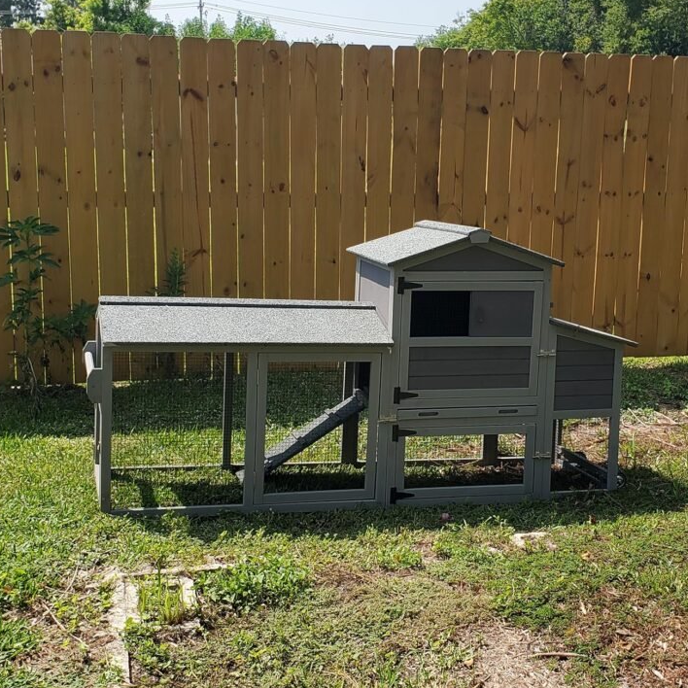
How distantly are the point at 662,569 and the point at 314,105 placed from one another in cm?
415

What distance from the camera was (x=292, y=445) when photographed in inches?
178

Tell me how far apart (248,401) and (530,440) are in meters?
1.46

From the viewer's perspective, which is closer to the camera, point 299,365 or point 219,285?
point 299,365

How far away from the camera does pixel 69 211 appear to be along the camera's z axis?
629 cm

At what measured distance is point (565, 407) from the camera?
469 cm

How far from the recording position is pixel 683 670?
301cm

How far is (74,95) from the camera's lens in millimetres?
6182

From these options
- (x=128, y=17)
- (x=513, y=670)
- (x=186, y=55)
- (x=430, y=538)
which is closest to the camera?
(x=513, y=670)

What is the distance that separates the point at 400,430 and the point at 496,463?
3.08ft

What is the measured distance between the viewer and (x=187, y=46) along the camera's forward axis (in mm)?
6288

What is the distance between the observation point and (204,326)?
4.31 m

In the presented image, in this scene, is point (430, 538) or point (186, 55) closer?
point (430, 538)

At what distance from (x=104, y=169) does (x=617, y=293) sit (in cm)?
411

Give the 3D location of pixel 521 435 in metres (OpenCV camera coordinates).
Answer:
(1.11, 0.58, 5.75)

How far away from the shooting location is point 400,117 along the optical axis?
6737mm

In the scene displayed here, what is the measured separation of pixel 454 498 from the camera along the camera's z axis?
15.0 feet

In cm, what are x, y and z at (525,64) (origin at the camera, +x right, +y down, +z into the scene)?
(138, -212, 693)

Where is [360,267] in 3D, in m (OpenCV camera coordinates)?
(0.09, -0.43, 5.12)

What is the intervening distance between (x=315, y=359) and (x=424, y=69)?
3.26 m

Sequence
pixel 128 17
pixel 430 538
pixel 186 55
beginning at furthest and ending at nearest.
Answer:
1. pixel 128 17
2. pixel 186 55
3. pixel 430 538

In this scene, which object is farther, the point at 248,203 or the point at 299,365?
the point at 248,203

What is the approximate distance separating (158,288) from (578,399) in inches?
125
